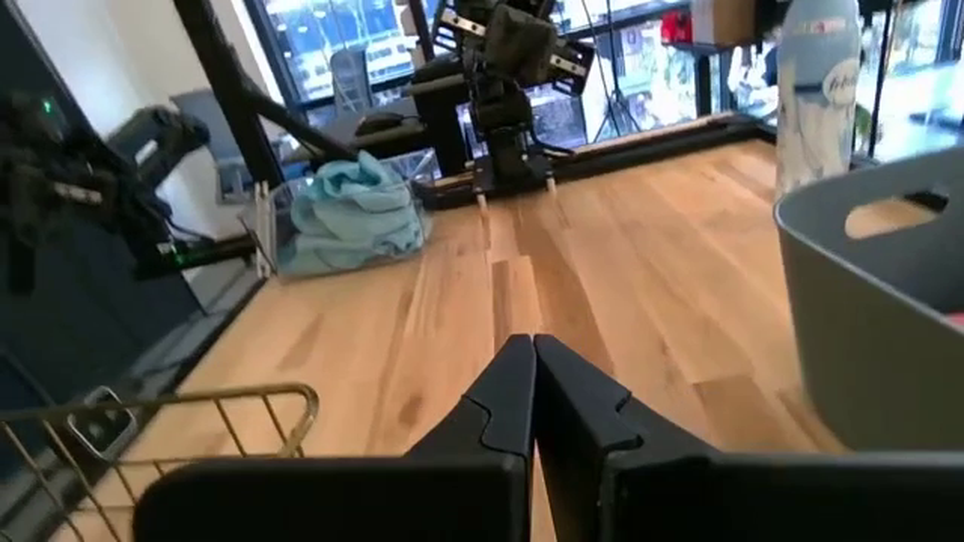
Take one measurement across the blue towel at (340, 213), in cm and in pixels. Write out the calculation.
Actual size ≈ 15.2 cm
Edges: (294, 224), (412, 198)
Size in pixels = sqrt((412 - 294)^2 + (224 - 198)^2) = 121 px
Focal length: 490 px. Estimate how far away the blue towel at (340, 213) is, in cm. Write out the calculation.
Distance = focal length * actual size / size in pixels = 490 * 15.2 / 121 = 61.6 cm
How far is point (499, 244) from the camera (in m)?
0.603
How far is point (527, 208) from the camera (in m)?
0.692
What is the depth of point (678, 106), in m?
3.652
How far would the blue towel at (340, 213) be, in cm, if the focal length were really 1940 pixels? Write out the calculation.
Distance = focal length * actual size / size in pixels = 1940 * 15.2 / 121 = 243.7 cm
